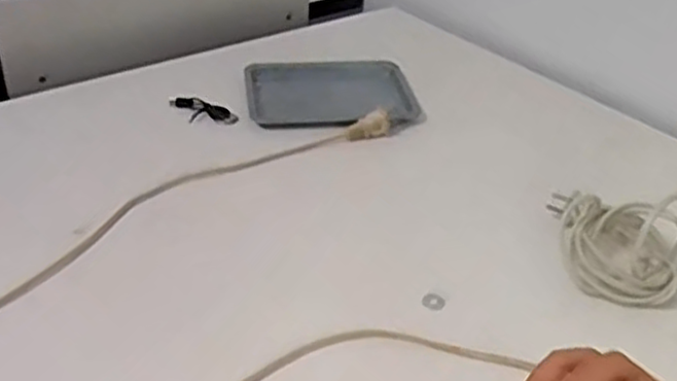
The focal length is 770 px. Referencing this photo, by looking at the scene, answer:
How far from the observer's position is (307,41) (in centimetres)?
89.7

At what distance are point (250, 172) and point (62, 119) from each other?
23.2 cm

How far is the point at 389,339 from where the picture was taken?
50.5cm

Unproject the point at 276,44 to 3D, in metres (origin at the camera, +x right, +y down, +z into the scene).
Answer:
(-0.071, -0.166, 0.872)

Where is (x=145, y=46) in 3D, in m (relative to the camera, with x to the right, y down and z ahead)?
(-0.217, -0.162, 0.863)

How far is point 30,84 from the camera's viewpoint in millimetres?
793

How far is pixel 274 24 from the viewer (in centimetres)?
97.1

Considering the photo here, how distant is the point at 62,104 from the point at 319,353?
430mm

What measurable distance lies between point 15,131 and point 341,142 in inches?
12.60

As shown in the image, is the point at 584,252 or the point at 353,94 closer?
the point at 584,252

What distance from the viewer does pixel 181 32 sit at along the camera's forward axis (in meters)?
0.89

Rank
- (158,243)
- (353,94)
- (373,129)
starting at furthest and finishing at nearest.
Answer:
(353,94), (373,129), (158,243)

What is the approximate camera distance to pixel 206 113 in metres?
0.73

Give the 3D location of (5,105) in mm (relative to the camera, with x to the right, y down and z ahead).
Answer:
(-325, -83, 749)

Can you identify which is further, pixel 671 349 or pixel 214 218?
pixel 214 218

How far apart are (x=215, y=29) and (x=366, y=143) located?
0.31 meters

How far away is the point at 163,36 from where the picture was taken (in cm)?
87.0

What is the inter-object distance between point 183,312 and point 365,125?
0.769 feet

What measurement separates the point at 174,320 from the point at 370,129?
9.67 inches

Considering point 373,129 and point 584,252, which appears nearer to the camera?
point 584,252

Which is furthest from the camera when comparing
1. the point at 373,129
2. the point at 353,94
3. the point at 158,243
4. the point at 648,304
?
the point at 353,94

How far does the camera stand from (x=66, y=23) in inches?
30.84

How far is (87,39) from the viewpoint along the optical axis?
80.8 cm
